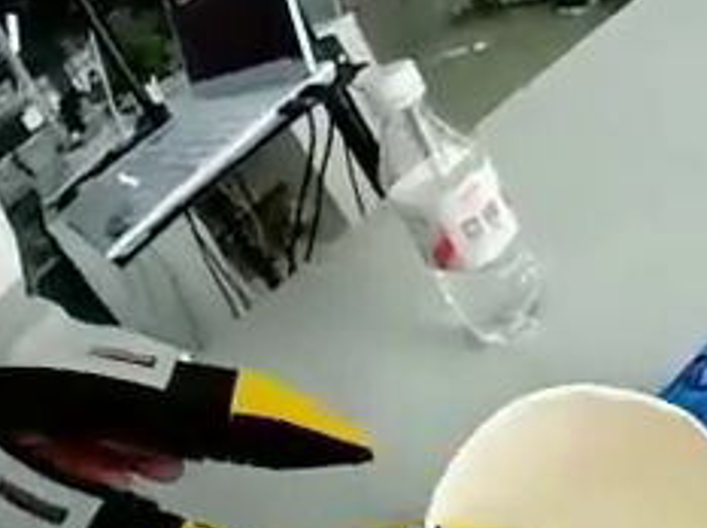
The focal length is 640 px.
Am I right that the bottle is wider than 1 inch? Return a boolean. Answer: True
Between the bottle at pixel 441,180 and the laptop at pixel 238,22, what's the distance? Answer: 15.8 inches
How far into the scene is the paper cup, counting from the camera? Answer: 4.6 inches
